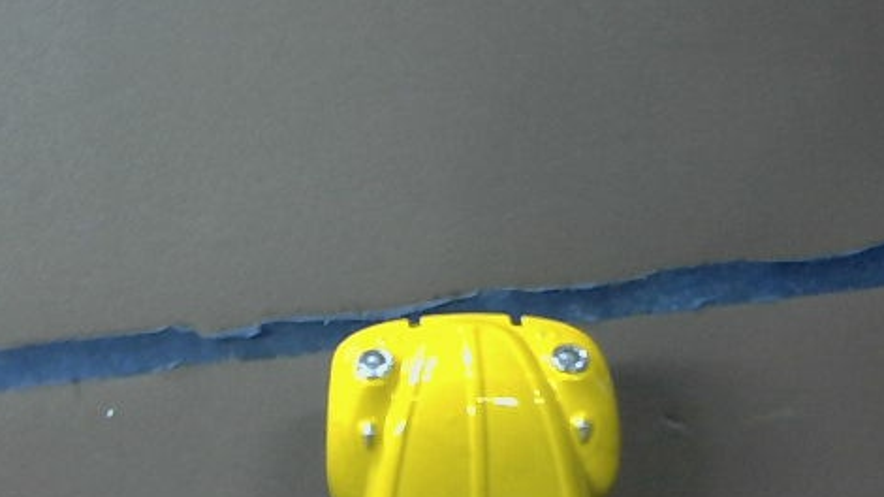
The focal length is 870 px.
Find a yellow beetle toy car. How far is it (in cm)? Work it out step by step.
Pixel: (471, 465)
Edge pixels: (326, 455), (617, 455)
Apparent span = 617 − 326 = 291 px
Physical span ≈ 4.8 cm
Distance = focal length × physical span / apparent span = 870 × 4.8 / 291 = 14.4 cm
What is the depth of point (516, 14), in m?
0.206
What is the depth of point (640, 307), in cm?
19.6
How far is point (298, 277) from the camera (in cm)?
19.7
